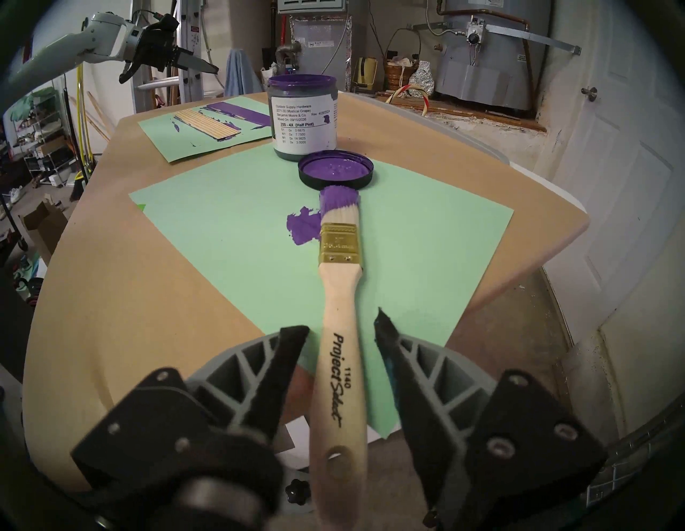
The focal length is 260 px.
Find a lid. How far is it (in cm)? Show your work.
Location: (331, 166)
Endpoints: (299, 170), (373, 169)
Span in pixels = sqrt((373 - 299)**2 + (170 - 169)**2) = 74 px
True span ~ 7.1 cm
Depth = focal length * true span / span in pixels = 260 * 7.1 / 74 = 24.9 cm
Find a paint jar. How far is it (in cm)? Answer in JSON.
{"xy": [303, 100], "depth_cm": 23.2}
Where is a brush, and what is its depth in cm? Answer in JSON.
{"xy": [338, 402], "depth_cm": 9.3}
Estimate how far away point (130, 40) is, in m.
0.364
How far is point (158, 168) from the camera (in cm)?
26.0
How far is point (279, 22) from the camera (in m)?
1.487
